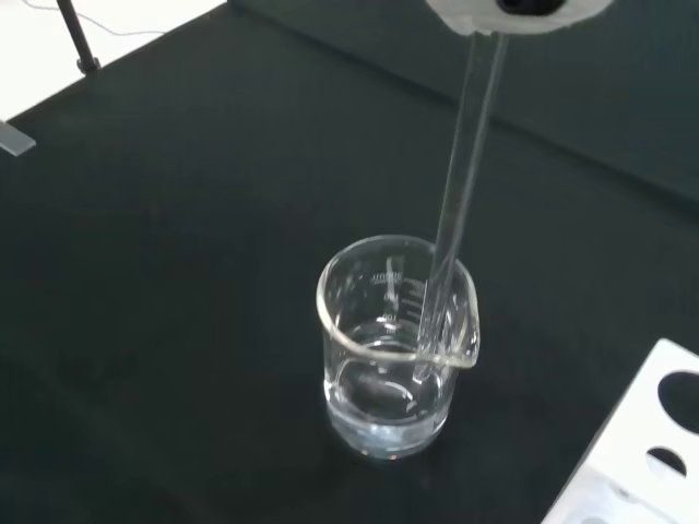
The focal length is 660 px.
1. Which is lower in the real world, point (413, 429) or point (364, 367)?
Point (413, 429)
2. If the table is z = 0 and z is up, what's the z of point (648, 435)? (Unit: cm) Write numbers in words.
Eight centimetres
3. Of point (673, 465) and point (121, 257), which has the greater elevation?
Point (673, 465)
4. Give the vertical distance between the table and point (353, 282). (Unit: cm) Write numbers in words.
Eight centimetres
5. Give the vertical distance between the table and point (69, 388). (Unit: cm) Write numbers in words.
Zero centimetres
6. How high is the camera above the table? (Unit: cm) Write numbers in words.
Thirty-one centimetres
